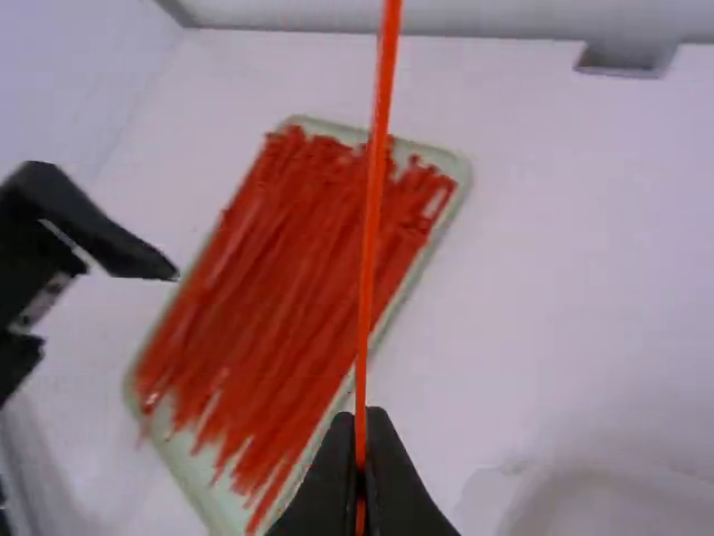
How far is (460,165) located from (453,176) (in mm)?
11

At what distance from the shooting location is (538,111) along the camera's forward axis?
35.5 centimetres

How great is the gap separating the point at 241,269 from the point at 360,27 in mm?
334

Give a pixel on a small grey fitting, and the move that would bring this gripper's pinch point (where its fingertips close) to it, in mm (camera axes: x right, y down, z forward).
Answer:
(621, 58), offset (205, -203, 244)

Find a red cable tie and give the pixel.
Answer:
(376, 190)

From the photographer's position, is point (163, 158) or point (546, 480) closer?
point (546, 480)

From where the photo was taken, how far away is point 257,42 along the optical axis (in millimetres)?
639

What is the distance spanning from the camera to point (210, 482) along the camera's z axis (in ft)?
1.274

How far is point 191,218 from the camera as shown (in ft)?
1.826

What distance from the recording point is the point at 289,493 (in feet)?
1.126

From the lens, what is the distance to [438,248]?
0.356 meters

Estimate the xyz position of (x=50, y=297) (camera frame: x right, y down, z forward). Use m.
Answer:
(-0.163, 0.013, 0.229)

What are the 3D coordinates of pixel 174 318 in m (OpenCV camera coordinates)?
(-0.207, 0.051, 0.491)

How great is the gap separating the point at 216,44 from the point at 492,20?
48.0 centimetres

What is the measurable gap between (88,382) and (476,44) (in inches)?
23.23

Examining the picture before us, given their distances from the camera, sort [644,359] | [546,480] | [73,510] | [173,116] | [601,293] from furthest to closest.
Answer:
[173,116] > [73,510] > [601,293] > [644,359] > [546,480]

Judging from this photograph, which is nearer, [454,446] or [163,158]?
[454,446]

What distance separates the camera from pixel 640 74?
1.054 feet

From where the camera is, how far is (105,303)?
591 mm
